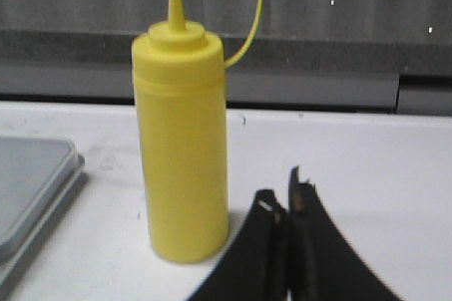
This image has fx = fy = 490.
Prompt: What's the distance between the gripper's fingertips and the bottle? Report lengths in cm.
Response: 21.4

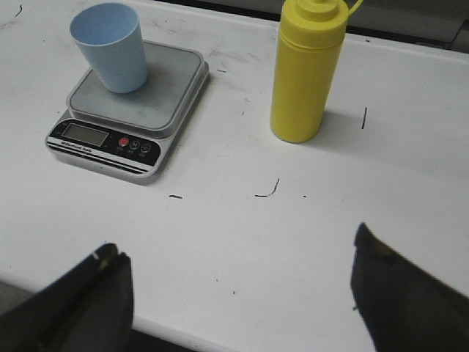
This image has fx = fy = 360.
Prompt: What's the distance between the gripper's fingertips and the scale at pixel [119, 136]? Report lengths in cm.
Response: 35.8

